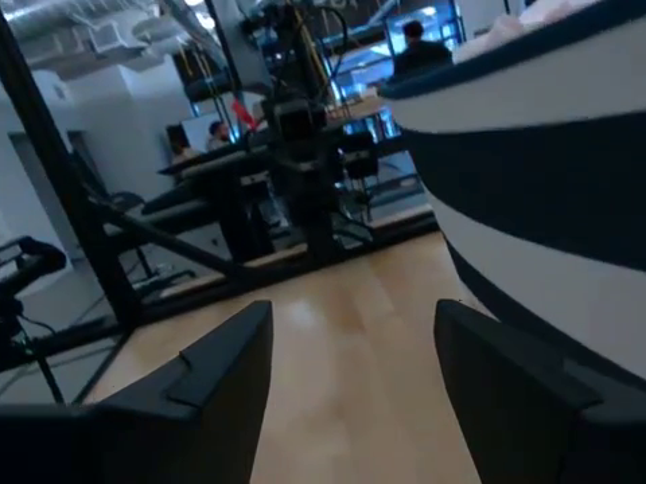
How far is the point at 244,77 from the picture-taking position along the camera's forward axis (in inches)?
43.29

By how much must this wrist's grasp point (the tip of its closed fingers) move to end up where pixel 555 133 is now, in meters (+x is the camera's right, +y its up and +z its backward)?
(0.084, 0.062, -0.066)

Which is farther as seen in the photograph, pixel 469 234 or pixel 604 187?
pixel 469 234

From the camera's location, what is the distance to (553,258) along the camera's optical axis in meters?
0.228

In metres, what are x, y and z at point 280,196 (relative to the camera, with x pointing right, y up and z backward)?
(-0.055, 0.058, -0.567)

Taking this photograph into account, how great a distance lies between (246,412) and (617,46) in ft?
0.495

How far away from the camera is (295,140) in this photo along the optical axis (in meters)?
0.567

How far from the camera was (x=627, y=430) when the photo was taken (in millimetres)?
50

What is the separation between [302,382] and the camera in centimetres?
45.8

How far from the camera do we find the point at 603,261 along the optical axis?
0.638ft

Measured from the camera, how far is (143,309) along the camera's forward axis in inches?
29.60

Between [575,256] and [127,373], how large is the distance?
591 mm

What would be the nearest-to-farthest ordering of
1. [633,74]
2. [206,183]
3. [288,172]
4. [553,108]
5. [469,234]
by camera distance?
1. [633,74]
2. [553,108]
3. [469,234]
4. [288,172]
5. [206,183]

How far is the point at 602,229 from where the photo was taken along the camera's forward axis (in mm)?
184

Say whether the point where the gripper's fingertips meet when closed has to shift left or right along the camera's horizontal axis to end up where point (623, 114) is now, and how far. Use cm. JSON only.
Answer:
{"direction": "right", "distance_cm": 9.2}

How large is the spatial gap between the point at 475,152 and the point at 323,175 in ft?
1.088

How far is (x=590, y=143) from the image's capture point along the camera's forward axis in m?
0.164

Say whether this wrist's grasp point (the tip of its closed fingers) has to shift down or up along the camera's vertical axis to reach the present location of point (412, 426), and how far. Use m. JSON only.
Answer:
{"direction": "down", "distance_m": 0.129}

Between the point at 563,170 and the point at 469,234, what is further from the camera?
the point at 469,234

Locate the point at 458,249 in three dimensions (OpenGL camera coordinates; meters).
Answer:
(0.126, -0.007, -0.412)

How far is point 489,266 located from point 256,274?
19.76 inches

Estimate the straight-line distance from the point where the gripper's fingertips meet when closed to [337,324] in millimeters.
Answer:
455

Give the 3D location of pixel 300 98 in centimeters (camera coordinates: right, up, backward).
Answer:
(-2.9, 18.5, -56.6)

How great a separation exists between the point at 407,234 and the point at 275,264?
241 mm

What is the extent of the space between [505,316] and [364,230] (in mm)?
448

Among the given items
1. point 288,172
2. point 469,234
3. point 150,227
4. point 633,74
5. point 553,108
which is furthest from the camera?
point 150,227

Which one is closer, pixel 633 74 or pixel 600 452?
pixel 600 452
